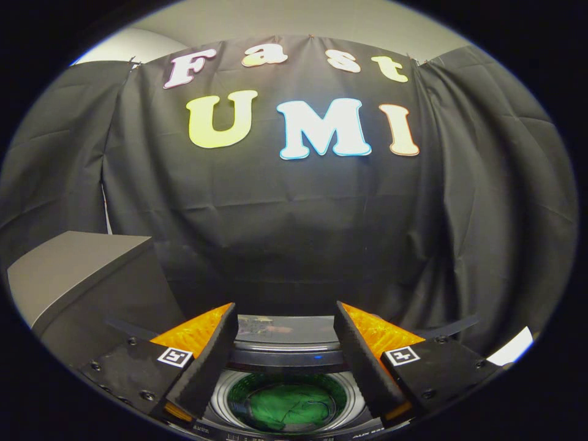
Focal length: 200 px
Prompt: What is the distance between the camera and the surface at (348,209), in cm? Reply in plain English.
Response: It's about 76.0 cm away.

Prompt: Please give distance of the surface at (348,209) from the surface at (336,275). Answer in cm. Reply in plain English.
Response: approx 32.3 cm

Prompt: is the surface at (191,309) more distant from the lens than the surface at (352,176)
(yes/no)
Response: Yes.

Prompt: Checking: how far is the surface at (199,191) from my camera right now, in cm? Reply in plain English.
Response: Approximately 76.7 cm.

Prompt: Find the distance between the surface at (302,195) and the camera. Answer in cm. Reply in plain English.
Response: It's about 75.6 cm away.

Prompt: Less than 50 cm between the lens and the surface at (336,275)? (yes/no)
Response: No.

